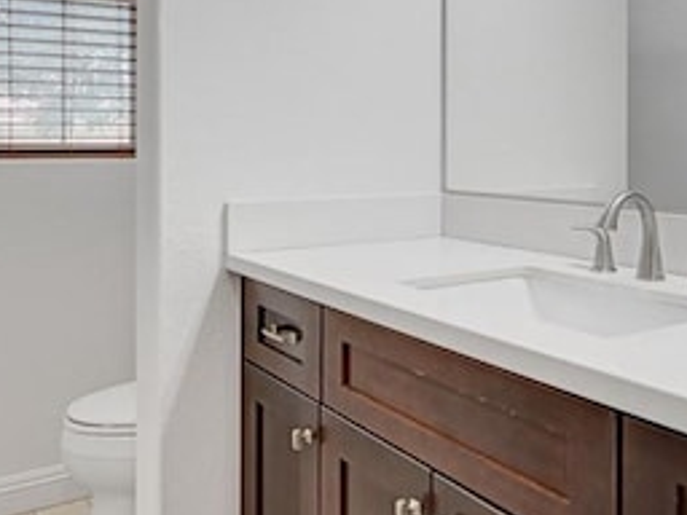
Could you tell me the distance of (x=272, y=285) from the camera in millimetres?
1588

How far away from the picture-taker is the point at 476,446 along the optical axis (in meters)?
1.10

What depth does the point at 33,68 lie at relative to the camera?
8.34 ft

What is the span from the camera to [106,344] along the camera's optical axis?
8.98ft

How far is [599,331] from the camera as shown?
1.44m

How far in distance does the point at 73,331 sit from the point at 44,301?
0.14 metres

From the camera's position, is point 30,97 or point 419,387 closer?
point 419,387

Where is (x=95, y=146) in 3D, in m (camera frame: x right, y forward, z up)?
(-0.81, 2.66, 0.38)

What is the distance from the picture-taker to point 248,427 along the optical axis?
5.75 ft

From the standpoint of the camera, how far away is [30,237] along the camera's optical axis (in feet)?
8.41

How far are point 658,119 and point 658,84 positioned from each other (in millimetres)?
71

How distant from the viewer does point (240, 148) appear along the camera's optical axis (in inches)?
67.0

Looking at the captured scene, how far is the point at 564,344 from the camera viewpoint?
968mm

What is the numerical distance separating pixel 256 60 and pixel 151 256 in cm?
46

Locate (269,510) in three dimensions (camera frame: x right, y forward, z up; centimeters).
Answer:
(-14, 168, -49)

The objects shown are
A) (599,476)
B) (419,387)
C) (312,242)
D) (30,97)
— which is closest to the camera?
(599,476)

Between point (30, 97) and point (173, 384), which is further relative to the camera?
point (30, 97)

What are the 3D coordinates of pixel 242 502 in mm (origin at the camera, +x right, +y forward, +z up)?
(-205, 1786, -503)

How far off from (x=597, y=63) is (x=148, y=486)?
1300 millimetres

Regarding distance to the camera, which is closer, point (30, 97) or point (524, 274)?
point (524, 274)

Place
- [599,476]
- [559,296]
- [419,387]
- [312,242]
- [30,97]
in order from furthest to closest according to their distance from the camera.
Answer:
[30,97], [312,242], [559,296], [419,387], [599,476]

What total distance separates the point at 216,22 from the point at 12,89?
1165 millimetres

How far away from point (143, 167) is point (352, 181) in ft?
1.56
